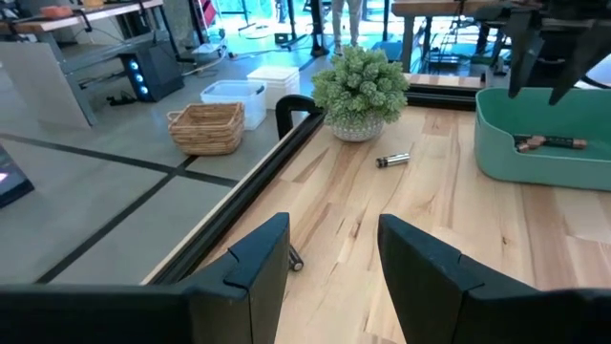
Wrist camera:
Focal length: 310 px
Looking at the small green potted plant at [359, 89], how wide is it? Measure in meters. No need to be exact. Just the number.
0.13
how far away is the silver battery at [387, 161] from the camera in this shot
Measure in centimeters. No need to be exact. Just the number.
46
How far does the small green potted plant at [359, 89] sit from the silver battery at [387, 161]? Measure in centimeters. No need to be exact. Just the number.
11
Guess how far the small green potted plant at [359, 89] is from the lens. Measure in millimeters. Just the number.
447
